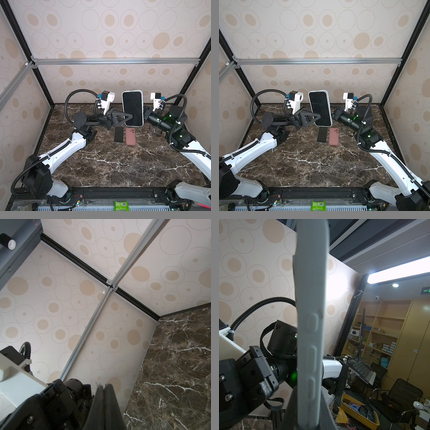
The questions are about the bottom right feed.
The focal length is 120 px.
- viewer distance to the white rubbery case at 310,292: 4.5 centimetres.
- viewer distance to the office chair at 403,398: 237.3 centimetres.
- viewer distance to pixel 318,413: 6.2 centimetres.
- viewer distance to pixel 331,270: 72.7 centimetres.
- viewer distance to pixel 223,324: 16.1 centimetres.
